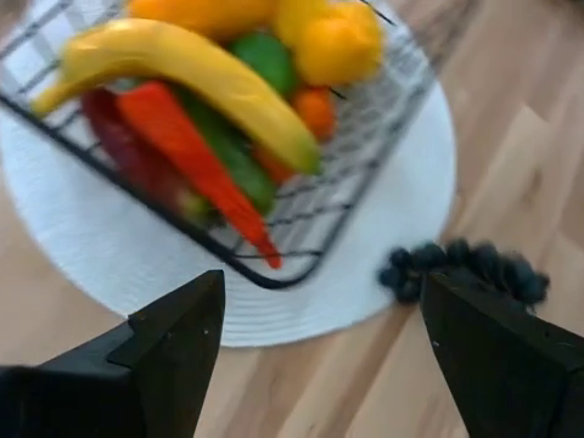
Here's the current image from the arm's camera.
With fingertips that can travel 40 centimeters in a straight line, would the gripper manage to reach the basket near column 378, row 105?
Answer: Yep
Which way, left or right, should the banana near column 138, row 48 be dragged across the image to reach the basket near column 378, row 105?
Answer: right
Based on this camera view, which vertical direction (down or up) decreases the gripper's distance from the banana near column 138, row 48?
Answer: up
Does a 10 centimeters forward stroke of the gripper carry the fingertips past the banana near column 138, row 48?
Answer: Nope
